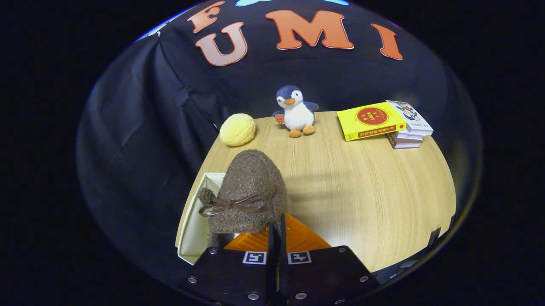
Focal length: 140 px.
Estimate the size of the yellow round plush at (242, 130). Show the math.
Real size ≈ 15.5 cm
Edges: (219, 130), (256, 130)
Size in pixels = 256 - 219 = 37 px
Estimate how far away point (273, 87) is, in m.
0.667
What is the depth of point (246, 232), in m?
0.103
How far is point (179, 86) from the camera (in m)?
0.627
